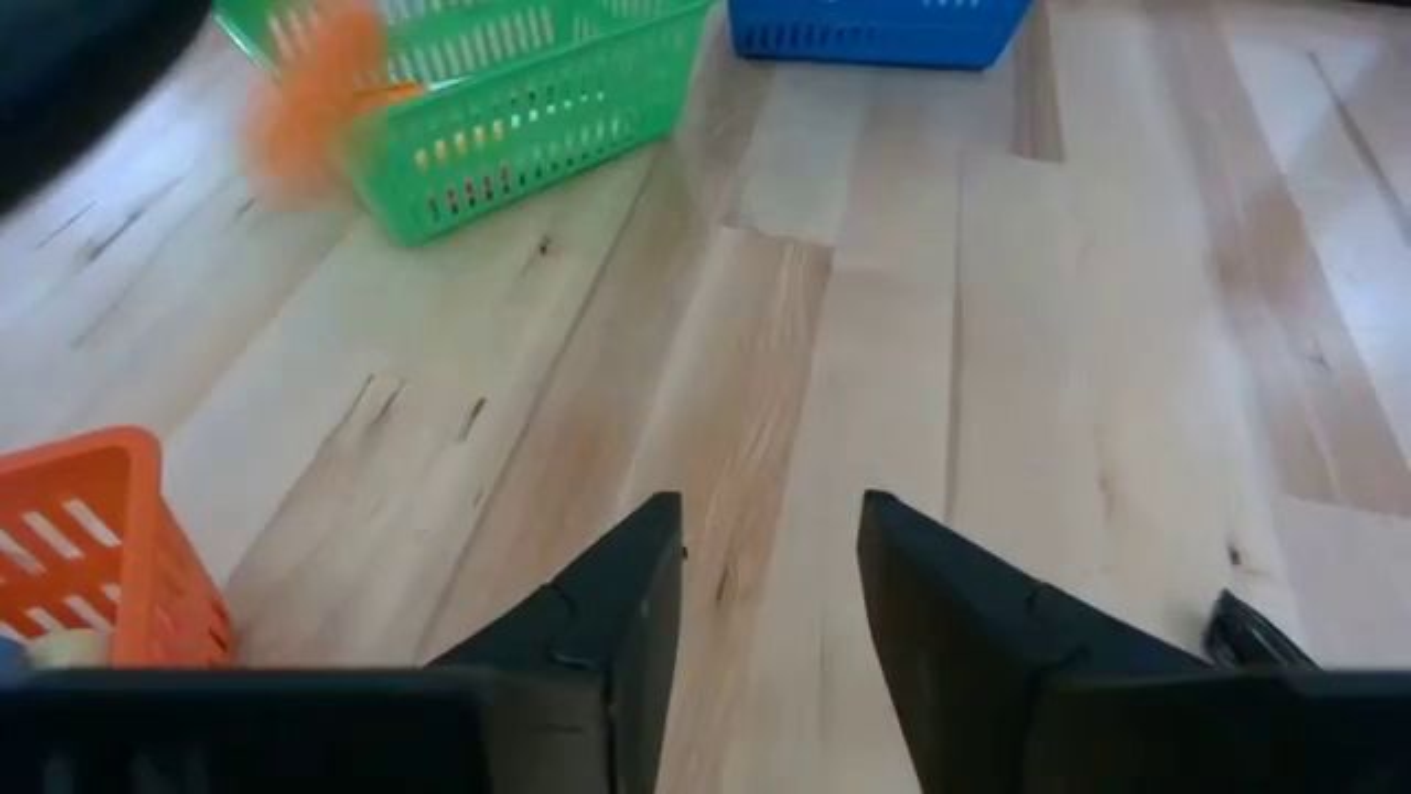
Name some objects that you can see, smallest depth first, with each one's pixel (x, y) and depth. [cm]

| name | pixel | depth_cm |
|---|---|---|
| orange plastic basket | [89, 537] | 14.5 |
| green plastic basket | [525, 95] | 23.6 |

